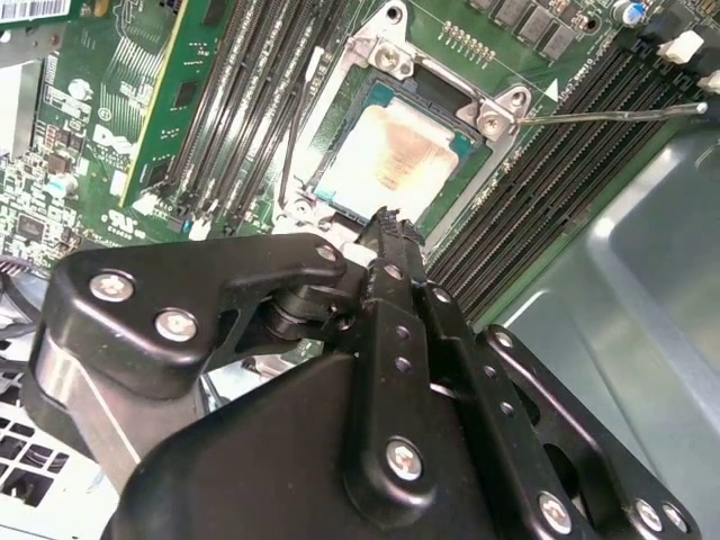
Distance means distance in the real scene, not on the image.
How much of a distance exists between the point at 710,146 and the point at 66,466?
12.76 inches

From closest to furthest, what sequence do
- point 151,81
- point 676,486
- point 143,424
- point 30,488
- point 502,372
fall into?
point 143,424, point 502,372, point 676,486, point 151,81, point 30,488

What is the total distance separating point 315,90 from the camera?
0.169 metres

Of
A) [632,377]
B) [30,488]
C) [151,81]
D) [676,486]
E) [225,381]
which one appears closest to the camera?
[676,486]

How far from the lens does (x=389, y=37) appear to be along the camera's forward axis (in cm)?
15.7

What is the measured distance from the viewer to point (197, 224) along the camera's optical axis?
186 mm

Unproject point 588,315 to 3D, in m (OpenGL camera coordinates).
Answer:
(0.093, -0.019, -0.178)

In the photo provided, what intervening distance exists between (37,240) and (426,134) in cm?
19.0

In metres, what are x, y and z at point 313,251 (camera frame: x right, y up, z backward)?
(-0.011, 0.004, -0.110)

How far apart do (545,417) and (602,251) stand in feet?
0.370

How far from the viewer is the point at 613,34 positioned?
0.155 metres

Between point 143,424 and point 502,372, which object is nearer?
point 143,424

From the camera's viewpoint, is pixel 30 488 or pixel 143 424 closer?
pixel 143 424

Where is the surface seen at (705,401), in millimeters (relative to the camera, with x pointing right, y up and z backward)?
(99, -38, -126)

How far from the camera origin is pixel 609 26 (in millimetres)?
154

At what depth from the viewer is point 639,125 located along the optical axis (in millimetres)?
171

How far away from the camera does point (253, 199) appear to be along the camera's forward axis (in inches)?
7.74

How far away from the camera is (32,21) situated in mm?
121

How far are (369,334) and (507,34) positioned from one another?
0.422ft

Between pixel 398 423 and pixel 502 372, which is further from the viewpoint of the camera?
pixel 502 372

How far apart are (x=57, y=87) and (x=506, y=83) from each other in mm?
174

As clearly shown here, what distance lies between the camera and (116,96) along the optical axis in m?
0.174
